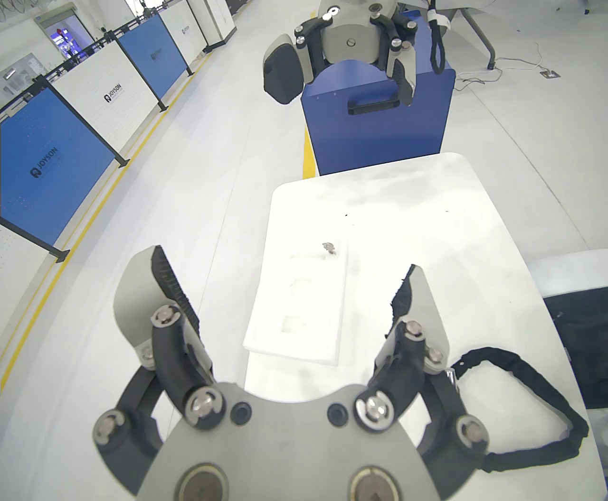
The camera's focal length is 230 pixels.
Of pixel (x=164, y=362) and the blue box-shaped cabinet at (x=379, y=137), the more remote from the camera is the blue box-shaped cabinet at (x=379, y=137).
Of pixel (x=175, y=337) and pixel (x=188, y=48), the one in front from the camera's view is pixel (x=175, y=337).
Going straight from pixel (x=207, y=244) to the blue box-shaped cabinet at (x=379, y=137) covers 131 cm.
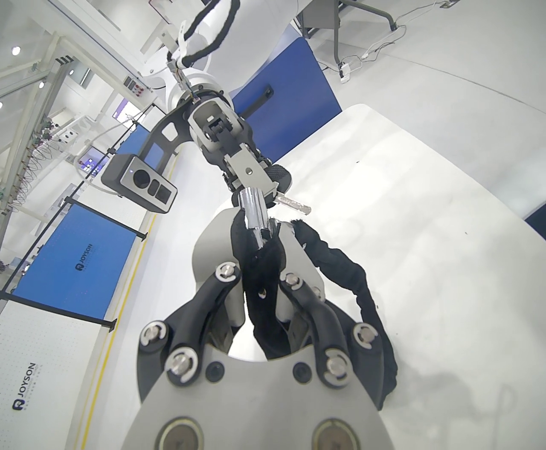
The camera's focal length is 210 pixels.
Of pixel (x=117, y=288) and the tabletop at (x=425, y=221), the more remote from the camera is pixel (x=117, y=288).
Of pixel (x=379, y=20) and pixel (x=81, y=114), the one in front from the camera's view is pixel (x=379, y=20).
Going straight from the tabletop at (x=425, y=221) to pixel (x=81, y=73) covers 664 cm.
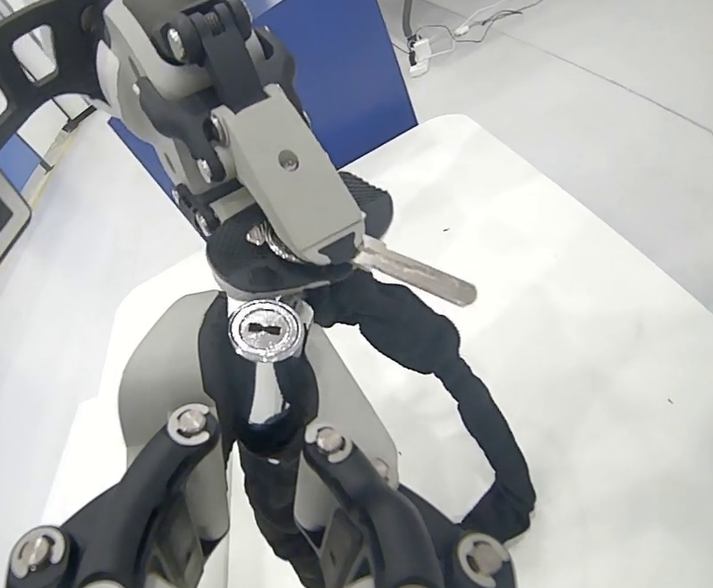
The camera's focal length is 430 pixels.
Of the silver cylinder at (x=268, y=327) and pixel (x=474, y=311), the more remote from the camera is pixel (x=474, y=311).
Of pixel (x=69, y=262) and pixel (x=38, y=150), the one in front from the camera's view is pixel (x=69, y=262).
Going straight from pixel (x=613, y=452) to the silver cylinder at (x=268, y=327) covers 27 cm.
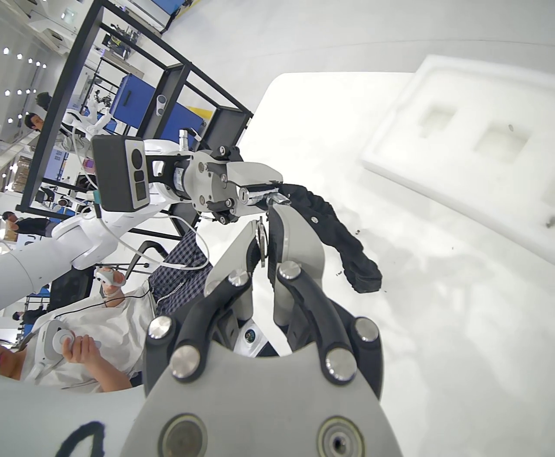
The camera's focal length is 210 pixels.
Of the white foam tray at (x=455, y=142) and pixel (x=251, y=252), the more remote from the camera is the white foam tray at (x=455, y=142).
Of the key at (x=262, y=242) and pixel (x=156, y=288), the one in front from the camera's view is the key at (x=262, y=242).
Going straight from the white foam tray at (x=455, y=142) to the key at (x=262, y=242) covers 33 cm.
